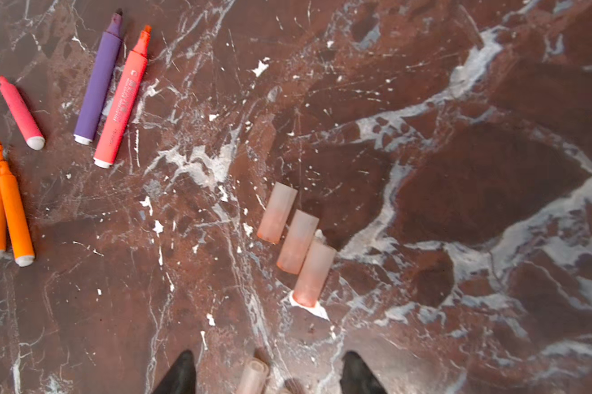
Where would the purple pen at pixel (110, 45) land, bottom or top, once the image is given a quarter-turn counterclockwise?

Bottom.

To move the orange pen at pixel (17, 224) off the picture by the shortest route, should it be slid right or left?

Left.

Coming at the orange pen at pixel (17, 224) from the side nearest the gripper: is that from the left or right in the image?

Right.

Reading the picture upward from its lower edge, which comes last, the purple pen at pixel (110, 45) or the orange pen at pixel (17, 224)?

The purple pen.

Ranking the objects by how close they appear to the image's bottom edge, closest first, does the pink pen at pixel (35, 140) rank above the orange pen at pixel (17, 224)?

No.

